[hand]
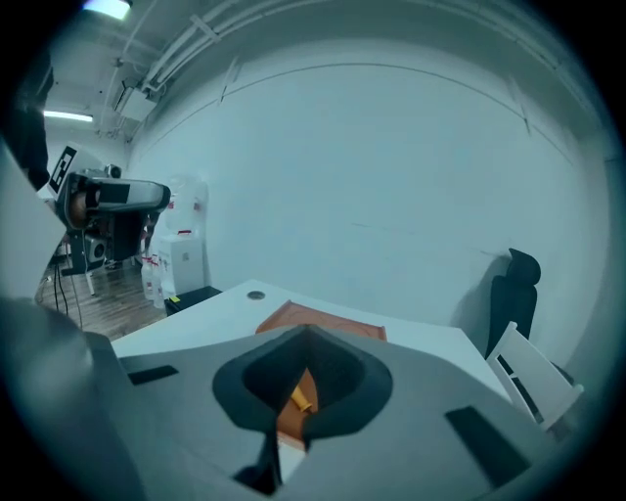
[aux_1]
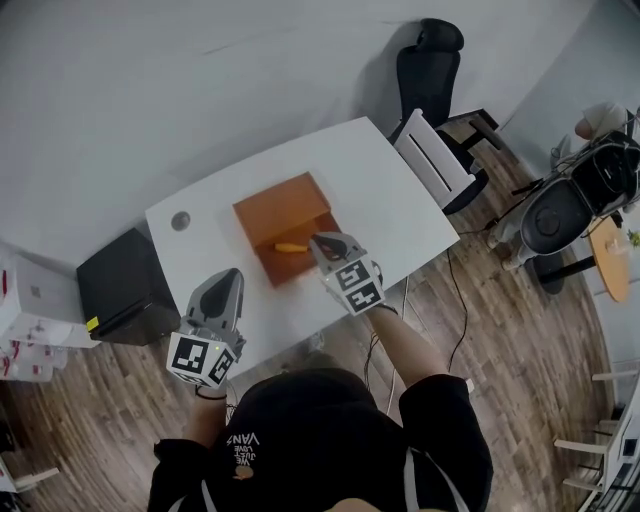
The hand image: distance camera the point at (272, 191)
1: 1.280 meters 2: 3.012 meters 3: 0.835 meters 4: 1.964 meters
3
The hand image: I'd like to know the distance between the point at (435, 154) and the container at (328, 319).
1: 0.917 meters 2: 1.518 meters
1
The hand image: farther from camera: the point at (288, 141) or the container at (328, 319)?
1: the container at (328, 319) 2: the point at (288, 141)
2
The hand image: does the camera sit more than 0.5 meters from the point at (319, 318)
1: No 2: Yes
1
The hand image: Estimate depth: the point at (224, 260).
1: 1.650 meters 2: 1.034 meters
2
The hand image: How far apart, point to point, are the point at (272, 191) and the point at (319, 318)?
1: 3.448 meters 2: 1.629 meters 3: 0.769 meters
3
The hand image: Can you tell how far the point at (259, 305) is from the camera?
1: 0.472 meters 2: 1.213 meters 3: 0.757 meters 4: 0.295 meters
1
